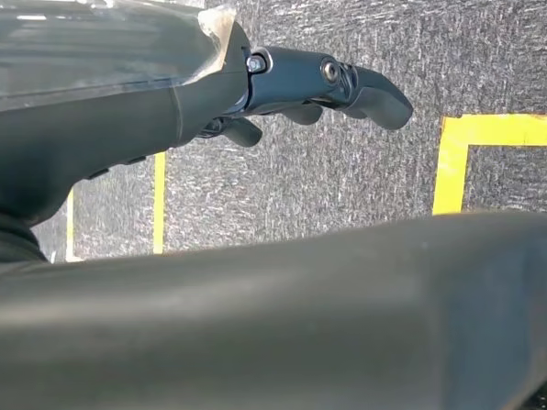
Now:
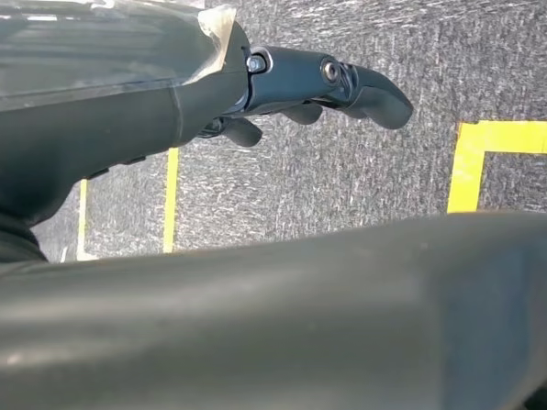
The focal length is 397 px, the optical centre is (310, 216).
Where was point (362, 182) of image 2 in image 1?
[350, 178]
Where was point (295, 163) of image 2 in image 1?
[282, 161]
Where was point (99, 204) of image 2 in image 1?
[87, 206]
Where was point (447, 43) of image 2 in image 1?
[429, 38]
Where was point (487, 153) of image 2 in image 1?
[471, 146]
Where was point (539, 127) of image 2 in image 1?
[520, 120]
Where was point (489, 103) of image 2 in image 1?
[472, 97]
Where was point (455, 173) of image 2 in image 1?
[440, 167]
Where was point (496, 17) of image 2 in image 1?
[475, 12]
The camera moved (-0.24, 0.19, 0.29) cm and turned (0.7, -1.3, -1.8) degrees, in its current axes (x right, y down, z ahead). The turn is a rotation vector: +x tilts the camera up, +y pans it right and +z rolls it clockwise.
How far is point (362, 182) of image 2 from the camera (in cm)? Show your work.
Same point in image 1: (350, 178)
Lens distortion: small
Corrected for the turn = (350, 178) rotated by (-0.7, 1.3, 1.8) degrees = (360, 184)
Shift in x = 360 - 362 = -2 px, too small to triangulate
Estimated depth ≈ 39.0 cm
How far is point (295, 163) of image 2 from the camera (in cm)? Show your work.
Same point in image 1: (282, 161)
Lens distortion: small
Corrected for the turn = (282, 161) rotated by (-0.7, 1.3, 1.8) degrees = (293, 165)
Shift in x = 293 - 295 = -2 px, too small to triangulate
Estimated depth ≈ 43.5 cm
